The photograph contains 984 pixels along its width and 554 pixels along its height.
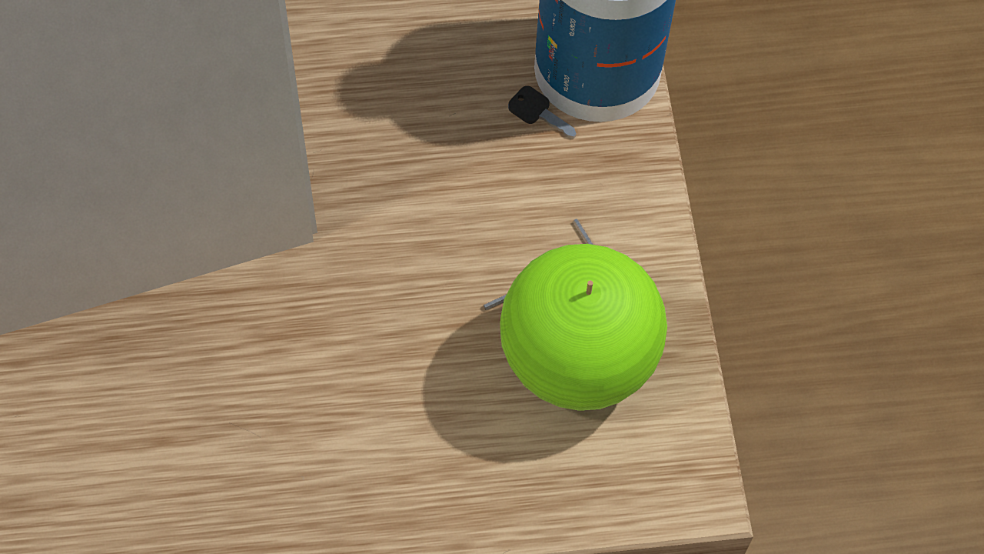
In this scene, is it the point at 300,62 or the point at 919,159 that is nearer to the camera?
the point at 300,62

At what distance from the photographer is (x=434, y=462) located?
85.6cm

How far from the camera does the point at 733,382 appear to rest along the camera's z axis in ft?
5.535

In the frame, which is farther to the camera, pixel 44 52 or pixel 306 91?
pixel 306 91

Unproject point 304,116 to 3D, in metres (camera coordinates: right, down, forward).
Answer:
(-0.102, -0.087, 0.944)

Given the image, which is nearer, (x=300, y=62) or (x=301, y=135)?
(x=301, y=135)

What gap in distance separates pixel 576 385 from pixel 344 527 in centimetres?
13.3

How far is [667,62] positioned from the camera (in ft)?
6.077

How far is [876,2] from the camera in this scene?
1.894 m

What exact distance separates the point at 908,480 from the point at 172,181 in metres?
1.020

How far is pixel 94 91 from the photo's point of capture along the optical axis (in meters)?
0.732

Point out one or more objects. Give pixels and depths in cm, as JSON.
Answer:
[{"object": "key", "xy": [537, 110], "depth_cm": 94.5}]

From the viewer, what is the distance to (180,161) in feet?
2.625

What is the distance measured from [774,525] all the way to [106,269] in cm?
91.5

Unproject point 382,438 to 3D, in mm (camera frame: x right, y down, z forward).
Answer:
(-54, 79, 861)

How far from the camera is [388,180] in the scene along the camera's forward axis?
3.043ft

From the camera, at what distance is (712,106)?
1829 mm

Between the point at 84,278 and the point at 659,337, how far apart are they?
28.4 cm
